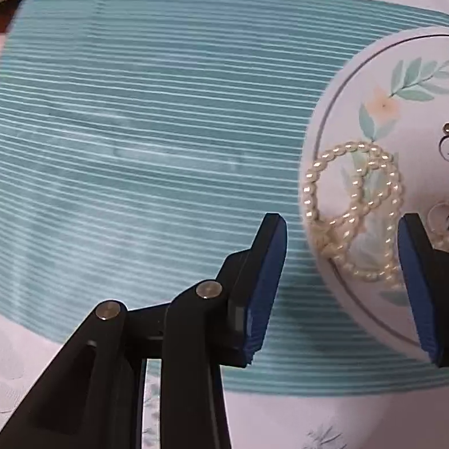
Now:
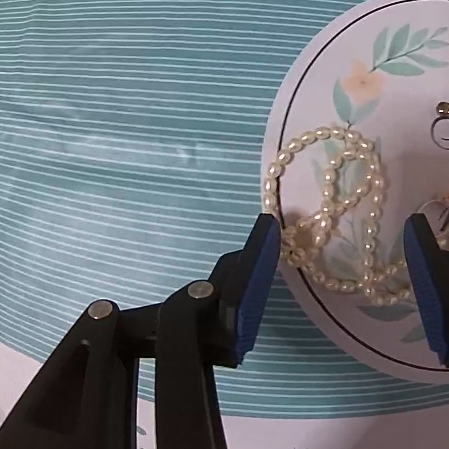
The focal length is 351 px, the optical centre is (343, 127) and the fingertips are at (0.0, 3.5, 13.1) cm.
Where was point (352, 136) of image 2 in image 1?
[375, 149]
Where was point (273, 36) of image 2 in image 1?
[308, 65]
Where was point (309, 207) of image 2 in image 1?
[339, 208]
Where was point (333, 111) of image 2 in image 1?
[359, 129]
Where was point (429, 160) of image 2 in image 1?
[438, 171]
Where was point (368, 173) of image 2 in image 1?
[388, 180]
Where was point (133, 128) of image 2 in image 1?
[185, 138]
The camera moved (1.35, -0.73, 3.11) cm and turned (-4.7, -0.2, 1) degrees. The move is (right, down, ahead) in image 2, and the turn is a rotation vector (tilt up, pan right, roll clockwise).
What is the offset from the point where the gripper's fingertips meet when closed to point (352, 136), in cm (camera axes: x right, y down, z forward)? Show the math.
Match in image 1: (375, 149)
Lens distortion: small
Corrected for the turn = (375, 149) rotated by (4.7, 0.2, -1) degrees = (376, 120)
Disparity in x = 376 - 352 = 24 px
Pixels from centre = 376 - 343 = 33 px
Depth = (focal length * move right - pixels from centre * move ahead) / disparity = (351 * 1.35 - 33 * 3.11) / 24 = (473.85 - 102.63) / 24 = 371.22 / 24 = 15.5 cm
Right of the camera = (x - centre x) * depth / focal length = (352 - 343) * 15.5 / 351 = 0.4 cm
Down from the camera = (y - centre y) * depth / focal length = (136 - 127) * 15.5 / 351 = 0.4 cm
From the fingertips = (right, down, depth) - fingertips = (0.4, 0.4, 15.5) - (0.0, 3.5, 13.1) = (0.4, -3.1, 2.4) cm
Would the fingertips close on that exact spot? no
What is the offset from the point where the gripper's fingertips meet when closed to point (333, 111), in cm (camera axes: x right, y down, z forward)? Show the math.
Match in image 1: (359, 129)
Lens distortion: small
Corrected for the turn = (359, 129) rotated by (4.7, 0.2, -1) degrees = (360, 100)
Disparity in x = 360 - 333 = 27 px
Pixels from centre = 360 - 343 = 17 px
Depth = (focal length * move right - pixels from centre * move ahead) / disparity = (351 * 1.35 - 17 * 3.11) / 27 = (473.85 - 52.87) / 27 = 420.98 / 27 = 15.6 cm
Right of the camera = (x - centre x) * depth / focal length = (333 - 343) * 15.6 / 351 = -0.4 cm
Down from the camera = (y - centre y) * depth / focal length = (111 - 127) * 15.6 / 351 = -0.7 cm
From the fingertips = (right, down, depth) - fingertips = (-0.4, -0.7, 15.6) - (0.0, 3.5, 13.1) = (-0.4, -4.2, 2.5) cm
Would the fingertips close on that exact spot? no
